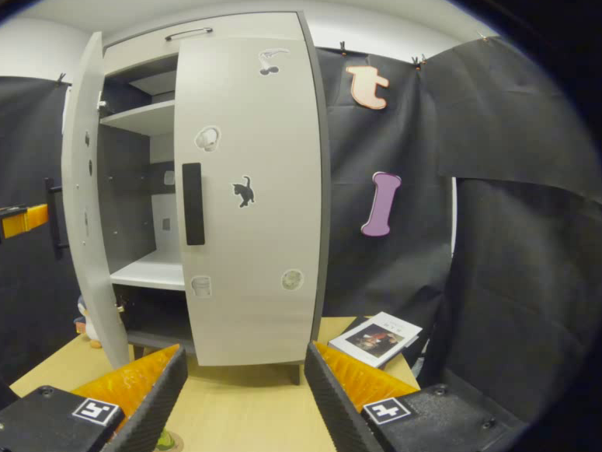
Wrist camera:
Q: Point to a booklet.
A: [374, 337]
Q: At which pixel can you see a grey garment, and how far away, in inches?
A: I can't tell, because I don't see any grey garment.
